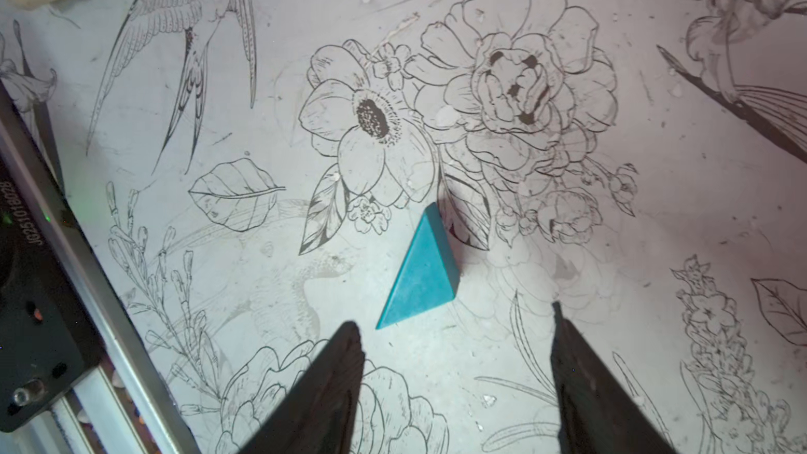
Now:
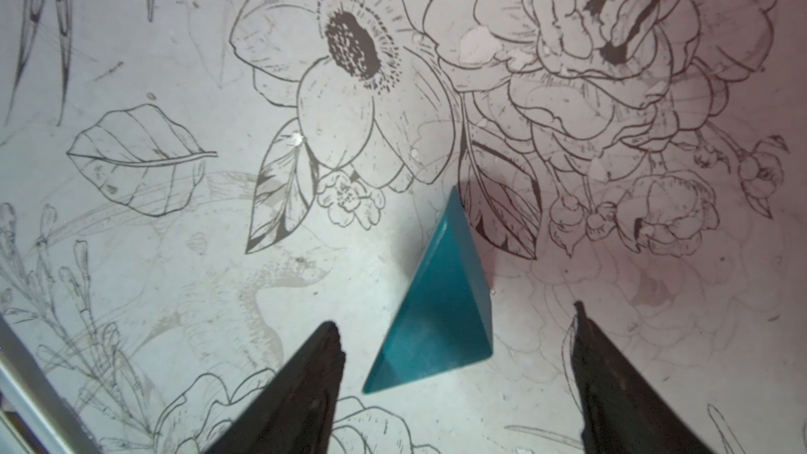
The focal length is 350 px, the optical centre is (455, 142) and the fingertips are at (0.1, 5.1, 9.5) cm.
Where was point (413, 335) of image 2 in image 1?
[406, 288]
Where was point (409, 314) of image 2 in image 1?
[402, 280]
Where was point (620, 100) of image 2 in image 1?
[533, 145]
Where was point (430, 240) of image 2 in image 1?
[416, 227]
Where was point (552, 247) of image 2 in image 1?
[498, 241]
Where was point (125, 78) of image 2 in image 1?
[232, 142]
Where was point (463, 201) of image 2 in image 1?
[441, 212]
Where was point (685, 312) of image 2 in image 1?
[588, 283]
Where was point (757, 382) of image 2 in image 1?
[643, 333]
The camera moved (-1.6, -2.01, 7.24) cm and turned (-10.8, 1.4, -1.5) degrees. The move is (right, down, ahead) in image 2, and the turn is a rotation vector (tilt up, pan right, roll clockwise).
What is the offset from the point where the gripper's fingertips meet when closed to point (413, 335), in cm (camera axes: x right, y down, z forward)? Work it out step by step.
Same point in image 1: (406, 288)
Lens distortion: small
With the camera's turn undone = (406, 288) rotated by (10.8, -1.4, 1.5) degrees = (397, 214)
Parallax in y = 214 - 335 = -121 px
Pixels from centre = 214 - 142 = 72 px
Depth = (focal length * move down - pixels from centre * move ahead) / parallax = (350 * (-2.01) - 72 * 7.24) / (-121) = (-703.5 - 521.28) / (-121) = -1224.78 / (-121) = 10.1 cm
Right of the camera ≈ -1.2 cm
Down from the camera ≈ 5.2 cm
Offset = (right, down, depth) - fingertips = (-1.2, 5.2, 10.1) - (0.1, 5.1, 9.5) = (-1.3, 0.1, 0.6) cm
Would closing now pinch that exact spot? yes
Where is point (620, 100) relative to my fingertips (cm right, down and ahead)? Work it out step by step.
Same point in image 1: (533, 145)
Lens distortion: small
With the camera's turn undone = (533, 145) rotated by (10.8, -1.4, 1.5) degrees = (526, 80)
Parallax in x = 526 - 620 = -94 px
Pixels from centre = 526 - 455 = 71 px
Depth = (focal length * move right - pixels from centre * move ahead) / parallax = (350 * (-1.6) - 71 * 7.24) / (-94) = (-560 - 514.04) / (-94) = -1074.04 / (-94) = 11.4 cm
Right of the camera = (x - centre x) * depth / focal length = (620 - 455) * 11.4 / 350 = 5.4 cm
Down from the camera = (y - centre y) * depth / focal length = (100 - 142) * 11.4 / 350 = -1.4 cm
Offset = (right, down, depth) - fingertips = (5.4, -1.4, 11.4) - (0.1, 5.1, 9.5) = (5.3, -6.5, 1.9) cm
Would closing now pinch that exact spot? no
